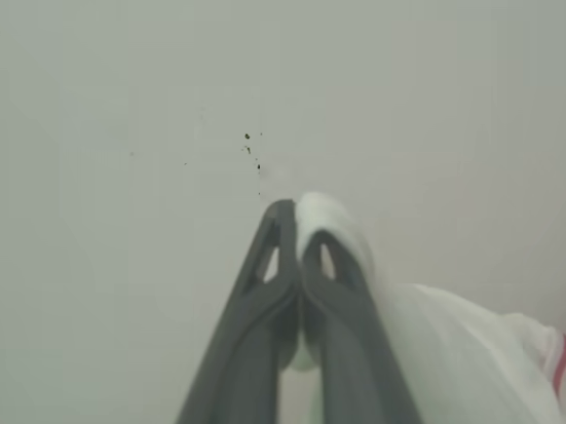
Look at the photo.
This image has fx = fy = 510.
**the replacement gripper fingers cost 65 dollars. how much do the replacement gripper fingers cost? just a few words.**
65 dollars

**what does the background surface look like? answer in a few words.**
pale grey with small dark specks

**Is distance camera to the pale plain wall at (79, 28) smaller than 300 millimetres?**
No

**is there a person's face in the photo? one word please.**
no

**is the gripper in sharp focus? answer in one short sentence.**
no, the gripper looks blurry.

